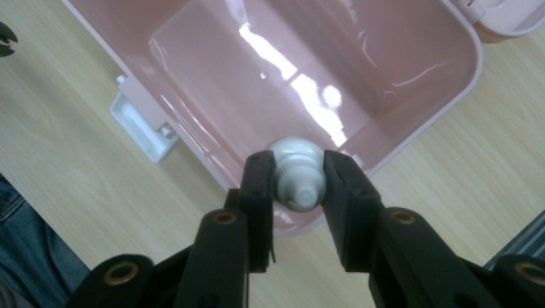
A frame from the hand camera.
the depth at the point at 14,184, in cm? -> Along the camera's viewing axis, the point at 14,184 is 27.0 cm out.
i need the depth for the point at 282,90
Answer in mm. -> The range from the camera to the point at 282,90 is 273 mm.
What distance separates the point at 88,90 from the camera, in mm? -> In this image, the depth of the point at 88,90 is roughly 272 mm.
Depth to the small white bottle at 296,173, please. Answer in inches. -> The camera is separated from the small white bottle at 296,173 by 3.8 in.
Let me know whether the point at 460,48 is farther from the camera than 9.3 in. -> No.
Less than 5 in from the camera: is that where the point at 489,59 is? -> No.
